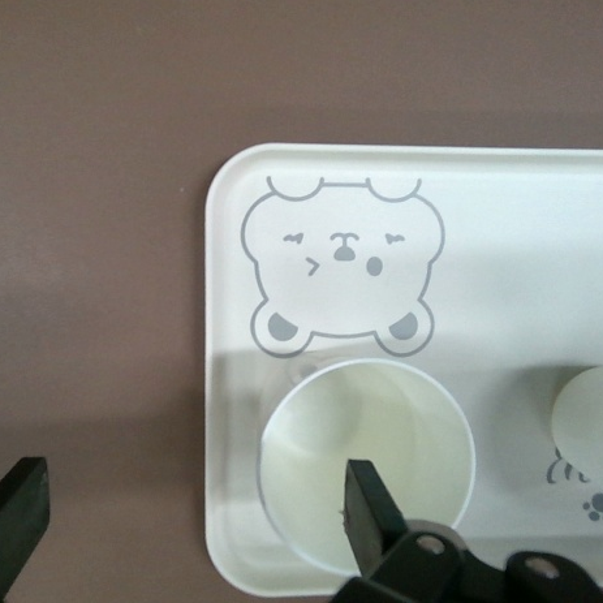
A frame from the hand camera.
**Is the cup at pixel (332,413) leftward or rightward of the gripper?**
right

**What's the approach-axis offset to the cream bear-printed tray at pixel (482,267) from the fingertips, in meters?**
0.100

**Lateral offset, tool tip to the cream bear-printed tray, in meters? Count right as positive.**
+0.140

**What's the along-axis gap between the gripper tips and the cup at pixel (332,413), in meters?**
0.089

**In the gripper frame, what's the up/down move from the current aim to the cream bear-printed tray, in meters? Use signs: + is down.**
-0.068

